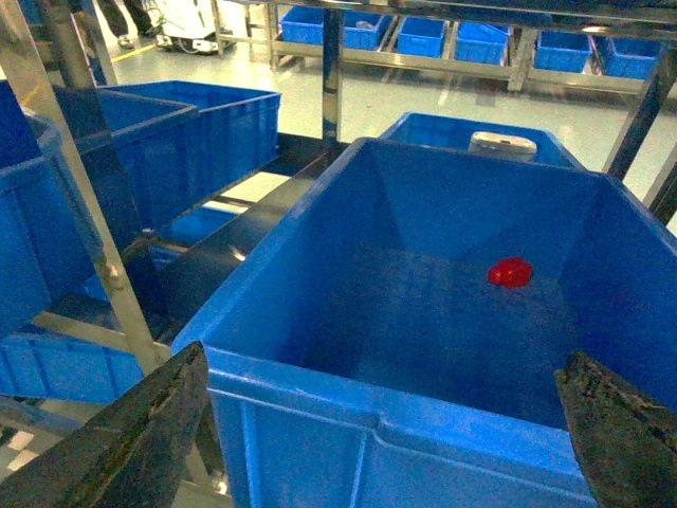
distance from camera to pixel [73, 477] (centimetres) = 6
pixel [341, 181] camera distance (centimetres) = 49
pixel [120, 331] z distance from camera (centimetres) = 48
distance from camera to pixel [424, 273] (centimetres) = 63
